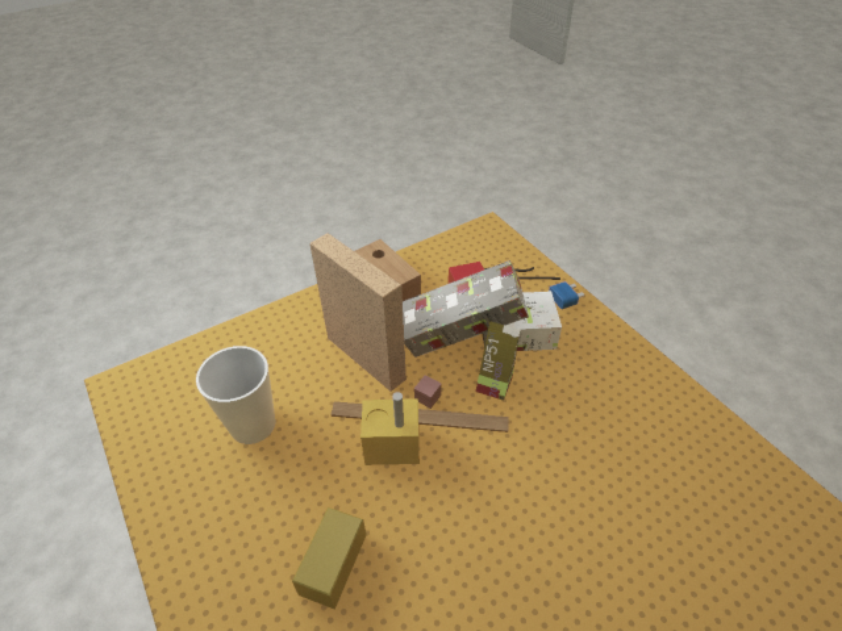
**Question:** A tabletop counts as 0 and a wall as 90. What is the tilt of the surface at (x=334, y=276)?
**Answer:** 90 degrees

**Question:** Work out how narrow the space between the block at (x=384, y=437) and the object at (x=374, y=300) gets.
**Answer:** 0.058 m

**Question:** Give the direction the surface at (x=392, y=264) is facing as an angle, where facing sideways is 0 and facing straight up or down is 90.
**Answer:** 90 degrees

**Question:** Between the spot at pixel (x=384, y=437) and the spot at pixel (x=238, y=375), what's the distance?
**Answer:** 0.214 m

